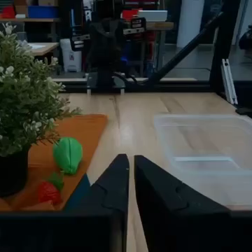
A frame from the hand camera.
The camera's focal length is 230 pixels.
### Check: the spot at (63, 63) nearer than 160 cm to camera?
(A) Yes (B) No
B

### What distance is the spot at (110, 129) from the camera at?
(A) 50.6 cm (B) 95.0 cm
A

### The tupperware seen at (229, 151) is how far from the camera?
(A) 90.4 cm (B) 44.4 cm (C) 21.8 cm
B

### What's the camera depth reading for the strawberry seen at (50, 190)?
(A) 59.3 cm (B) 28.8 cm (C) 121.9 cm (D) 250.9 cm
B

